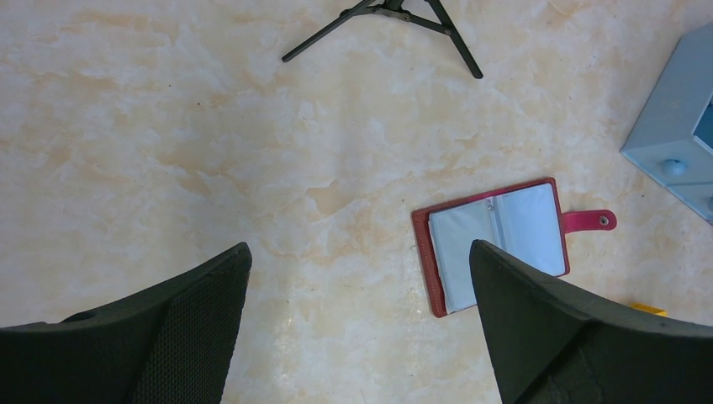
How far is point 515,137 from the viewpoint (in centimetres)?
36.8

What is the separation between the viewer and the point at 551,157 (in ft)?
1.240

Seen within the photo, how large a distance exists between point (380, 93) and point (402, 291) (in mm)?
185

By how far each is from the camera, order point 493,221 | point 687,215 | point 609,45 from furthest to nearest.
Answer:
point 687,215 > point 609,45 > point 493,221

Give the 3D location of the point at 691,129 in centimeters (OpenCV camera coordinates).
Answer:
(30.5, -6.8, 33.3)

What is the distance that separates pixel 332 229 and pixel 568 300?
25.2 cm

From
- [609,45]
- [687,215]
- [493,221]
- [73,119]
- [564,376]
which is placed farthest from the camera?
[687,215]

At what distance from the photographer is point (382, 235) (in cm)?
33.6

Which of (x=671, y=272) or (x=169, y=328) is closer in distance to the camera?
(x=169, y=328)

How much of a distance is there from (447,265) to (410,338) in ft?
0.255

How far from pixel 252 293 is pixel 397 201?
0.496 ft

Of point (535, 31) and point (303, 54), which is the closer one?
point (303, 54)

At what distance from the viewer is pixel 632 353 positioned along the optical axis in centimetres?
6.0

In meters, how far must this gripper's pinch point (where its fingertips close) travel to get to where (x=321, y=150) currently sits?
0.188

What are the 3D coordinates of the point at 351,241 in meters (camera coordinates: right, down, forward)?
(-0.010, 0.035, 0.329)

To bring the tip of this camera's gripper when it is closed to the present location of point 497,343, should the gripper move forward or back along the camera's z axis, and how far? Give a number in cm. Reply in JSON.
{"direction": "back", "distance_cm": 2.9}

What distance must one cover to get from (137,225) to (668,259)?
0.551 metres

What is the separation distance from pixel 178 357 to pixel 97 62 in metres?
0.291

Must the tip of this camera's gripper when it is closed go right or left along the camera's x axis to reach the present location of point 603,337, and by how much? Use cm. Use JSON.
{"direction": "right", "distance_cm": 4.5}

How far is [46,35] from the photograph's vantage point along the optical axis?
0.273 metres

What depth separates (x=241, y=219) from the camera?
307 millimetres

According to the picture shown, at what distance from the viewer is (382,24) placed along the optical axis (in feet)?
1.098

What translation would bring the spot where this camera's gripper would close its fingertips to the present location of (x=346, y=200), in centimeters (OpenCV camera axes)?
(-1.4, -2.1, 17.9)

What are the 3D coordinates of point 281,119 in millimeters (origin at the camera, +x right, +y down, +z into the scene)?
(-70, -71, 314)

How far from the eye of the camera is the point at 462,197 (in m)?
0.354

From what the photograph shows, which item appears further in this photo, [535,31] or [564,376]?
[535,31]

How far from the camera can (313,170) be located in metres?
0.321
